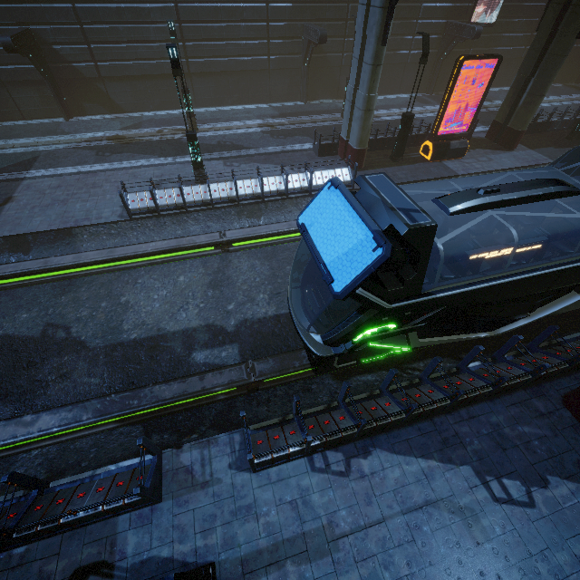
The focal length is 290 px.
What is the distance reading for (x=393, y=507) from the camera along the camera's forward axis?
20.0 feet

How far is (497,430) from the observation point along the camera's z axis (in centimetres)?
717

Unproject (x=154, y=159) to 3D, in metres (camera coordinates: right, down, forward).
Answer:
(-7.91, -7.64, 16.92)

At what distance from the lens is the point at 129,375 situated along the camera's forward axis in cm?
912

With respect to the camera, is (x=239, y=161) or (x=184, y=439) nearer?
(x=184, y=439)

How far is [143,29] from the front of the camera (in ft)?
62.4

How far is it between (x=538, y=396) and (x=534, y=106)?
57.8 feet

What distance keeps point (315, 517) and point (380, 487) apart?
60.5 inches

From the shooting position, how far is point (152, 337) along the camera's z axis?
10.1m

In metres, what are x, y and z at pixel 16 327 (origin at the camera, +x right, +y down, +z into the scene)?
(-9.66, 1.33, 10.26)

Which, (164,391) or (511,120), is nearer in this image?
(164,391)

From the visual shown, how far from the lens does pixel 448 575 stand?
543 centimetres

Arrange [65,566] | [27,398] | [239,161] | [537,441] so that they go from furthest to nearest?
[239,161]
[27,398]
[537,441]
[65,566]

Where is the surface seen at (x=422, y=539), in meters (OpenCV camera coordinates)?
(2.64, 4.96, 5.76)

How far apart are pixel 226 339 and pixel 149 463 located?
14.1 feet

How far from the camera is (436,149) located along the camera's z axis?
1666cm

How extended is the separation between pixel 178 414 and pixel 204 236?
7.43m

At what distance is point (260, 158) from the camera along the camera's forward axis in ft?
56.4

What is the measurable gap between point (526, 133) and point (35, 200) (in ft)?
99.1

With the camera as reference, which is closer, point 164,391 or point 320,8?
point 164,391

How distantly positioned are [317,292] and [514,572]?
6.71 metres

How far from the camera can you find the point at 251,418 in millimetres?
7832

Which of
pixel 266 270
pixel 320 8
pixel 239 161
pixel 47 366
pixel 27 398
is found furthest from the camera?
pixel 320 8
